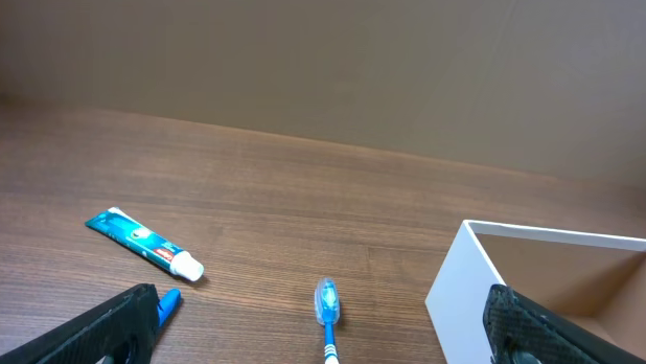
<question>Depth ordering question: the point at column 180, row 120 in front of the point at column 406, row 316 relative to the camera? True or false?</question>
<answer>False.</answer>
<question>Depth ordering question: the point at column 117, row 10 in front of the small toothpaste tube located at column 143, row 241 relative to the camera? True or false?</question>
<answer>False.</answer>
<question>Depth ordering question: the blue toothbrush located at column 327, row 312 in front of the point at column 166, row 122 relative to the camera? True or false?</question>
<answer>True.</answer>
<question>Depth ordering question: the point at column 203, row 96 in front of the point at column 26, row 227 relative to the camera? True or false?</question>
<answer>False.</answer>
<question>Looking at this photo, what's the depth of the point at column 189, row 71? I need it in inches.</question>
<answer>Somewhere near 22.0 inches.</answer>
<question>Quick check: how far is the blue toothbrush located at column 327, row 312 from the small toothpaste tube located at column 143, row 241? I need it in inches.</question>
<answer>Looks like 7.2 inches.</answer>
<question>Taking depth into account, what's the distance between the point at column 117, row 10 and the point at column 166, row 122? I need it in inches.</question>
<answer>Just about 7.1 inches.</answer>
